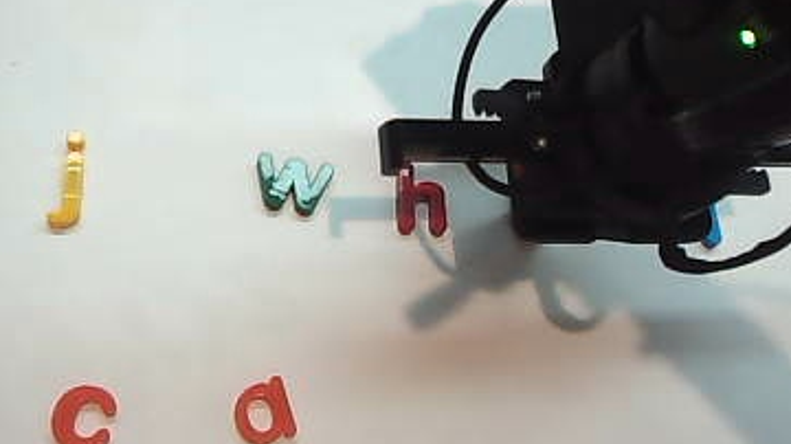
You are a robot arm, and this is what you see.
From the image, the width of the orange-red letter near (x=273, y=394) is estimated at 2.1 cm.
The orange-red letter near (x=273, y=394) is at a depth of 38.2 cm.
